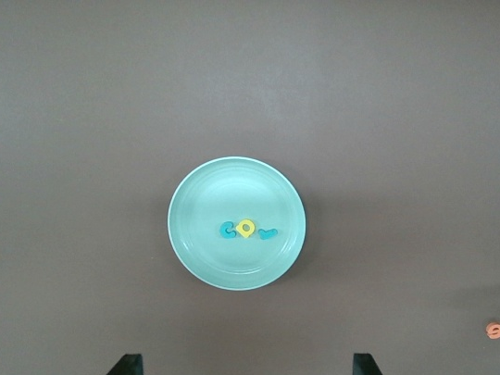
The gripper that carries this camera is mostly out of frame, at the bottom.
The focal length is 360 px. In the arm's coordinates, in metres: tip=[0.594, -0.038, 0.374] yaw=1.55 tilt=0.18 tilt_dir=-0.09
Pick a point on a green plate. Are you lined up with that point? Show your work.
Green plate: pixel (232, 255)
Going straight down, the gripper lands at: (266, 200)
Error right in the image: about -0.053 m
Error up in the image: about -0.081 m
Image right, in the arm's axes = (cos(yaw), sin(yaw)) = (cos(1.55), sin(1.55)) = (0.021, 1.000)
Image up, in the arm's axes = (-sin(yaw), cos(yaw)) = (-1.000, 0.021)
Move = error right * image right + error up * image up = -0.053 * (0.021, 1.000) + (-0.081) * (-1.000, 0.021) = (0.080, -0.055) m
Goal = tip + move = (0.594, -0.038) + (0.080, -0.055) = (0.674, -0.093) m
Length of the move = sqrt(0.080^2 + (-0.055)^2) = 0.097 m
Lined up (within 0.02 m)? 0.097 >= 0.02, so no
